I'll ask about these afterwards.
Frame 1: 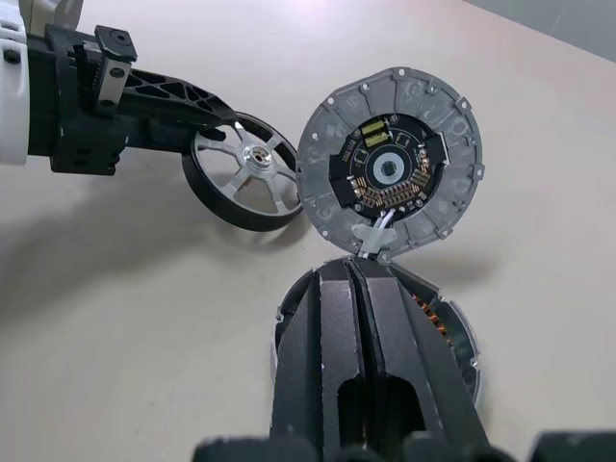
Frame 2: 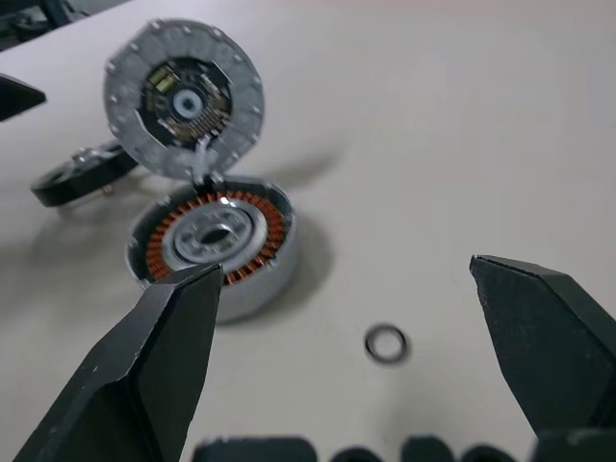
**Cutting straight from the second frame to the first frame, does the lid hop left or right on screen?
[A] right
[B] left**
A

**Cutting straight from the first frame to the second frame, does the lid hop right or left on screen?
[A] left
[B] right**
A

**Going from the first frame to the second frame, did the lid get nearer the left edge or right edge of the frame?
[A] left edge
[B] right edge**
A

